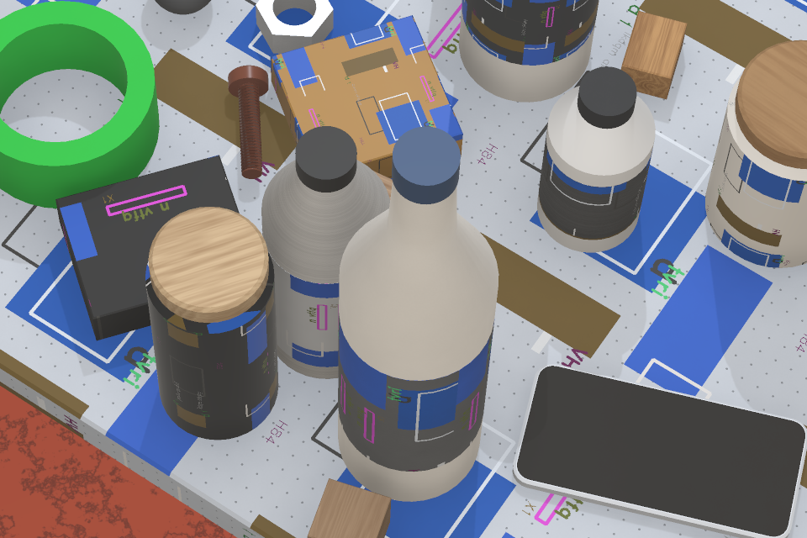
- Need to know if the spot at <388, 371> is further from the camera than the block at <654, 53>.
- no
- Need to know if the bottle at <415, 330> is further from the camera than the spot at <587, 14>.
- no
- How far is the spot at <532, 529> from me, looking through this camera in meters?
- About 1.48 m.
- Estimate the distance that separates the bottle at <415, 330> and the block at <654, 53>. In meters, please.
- It's about 0.34 m.
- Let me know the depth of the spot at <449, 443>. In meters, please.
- Roughly 1.43 m.
